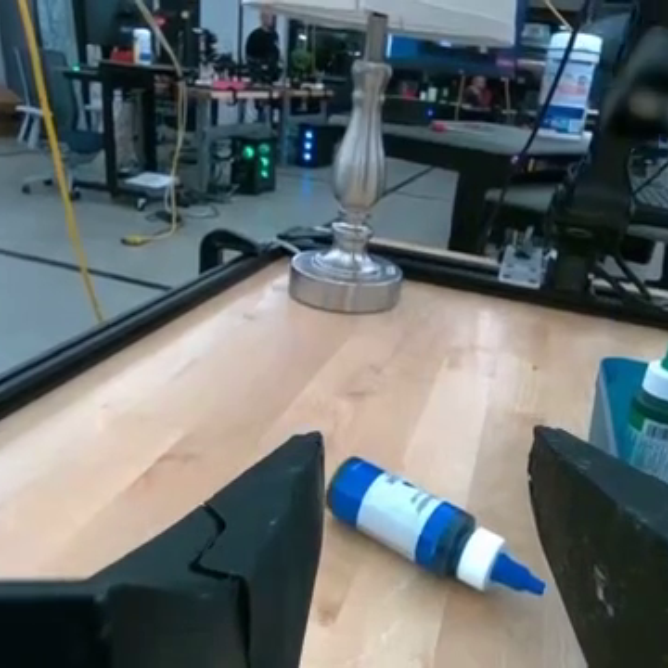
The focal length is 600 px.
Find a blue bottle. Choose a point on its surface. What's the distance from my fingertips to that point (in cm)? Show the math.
Where the fingertips would meet: pixel (422, 445), depth: about 11.0 cm
Blue bottle: pixel (422, 524), depth: about 29.5 cm
Forward = object depth - fingertip depth = 29.5 - 11.0 = 18.5 cm
Right of the fingertips: about 1.7 cm
Down from the fingertips: about 7.1 cm
Total distance = sqrt(forward^2 + right^2 + down^2) = sqrt(18.5^2 + 1.7^2 + 7.1^2) = 19.9 cm
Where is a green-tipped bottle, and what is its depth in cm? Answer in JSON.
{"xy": [667, 401], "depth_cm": 32.6}
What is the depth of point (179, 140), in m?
3.680
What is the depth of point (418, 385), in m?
0.494
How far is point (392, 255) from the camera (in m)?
0.789
